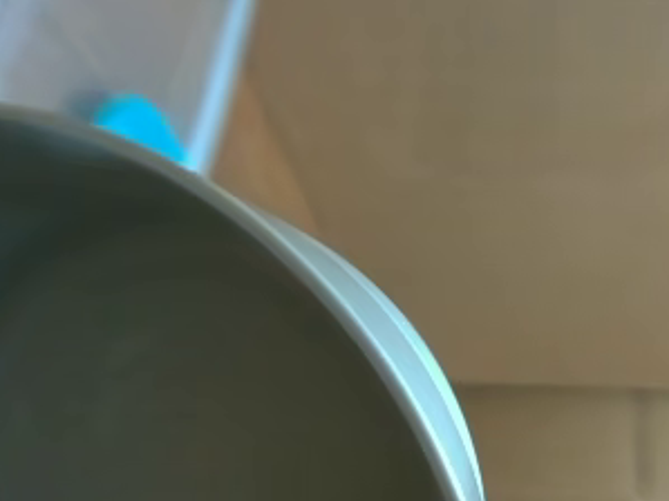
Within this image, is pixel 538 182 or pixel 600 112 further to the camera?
pixel 538 182

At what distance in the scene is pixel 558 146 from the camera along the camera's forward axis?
0.648 m

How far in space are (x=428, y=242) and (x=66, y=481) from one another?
728mm

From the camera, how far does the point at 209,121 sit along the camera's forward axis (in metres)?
0.296

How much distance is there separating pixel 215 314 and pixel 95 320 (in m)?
0.022

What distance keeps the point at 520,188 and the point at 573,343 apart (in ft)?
1.285

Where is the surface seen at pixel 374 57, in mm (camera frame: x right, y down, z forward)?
(35, -156, 598)

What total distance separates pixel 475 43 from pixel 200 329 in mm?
488

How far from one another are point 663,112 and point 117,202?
0.565 meters

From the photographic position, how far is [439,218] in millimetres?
795

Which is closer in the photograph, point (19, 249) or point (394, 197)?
point (19, 249)

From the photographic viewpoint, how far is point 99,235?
0.427 ft

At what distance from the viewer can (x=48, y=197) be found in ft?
0.405

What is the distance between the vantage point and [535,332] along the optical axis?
0.997 metres

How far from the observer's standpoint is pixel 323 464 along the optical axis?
0.119 metres

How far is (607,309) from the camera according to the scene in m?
0.904

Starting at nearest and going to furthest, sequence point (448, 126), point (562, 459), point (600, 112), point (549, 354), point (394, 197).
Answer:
point (600, 112) → point (448, 126) → point (394, 197) → point (549, 354) → point (562, 459)

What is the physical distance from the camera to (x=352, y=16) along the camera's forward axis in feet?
1.862

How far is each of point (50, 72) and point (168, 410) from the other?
292 millimetres

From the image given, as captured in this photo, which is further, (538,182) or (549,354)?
(549,354)

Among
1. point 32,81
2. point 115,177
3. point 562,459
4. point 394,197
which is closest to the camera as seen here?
point 115,177

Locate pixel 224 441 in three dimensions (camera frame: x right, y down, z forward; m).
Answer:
(-0.017, 0.032, 0.126)

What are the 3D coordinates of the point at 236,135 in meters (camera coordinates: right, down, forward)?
(-0.072, -0.089, 0.597)
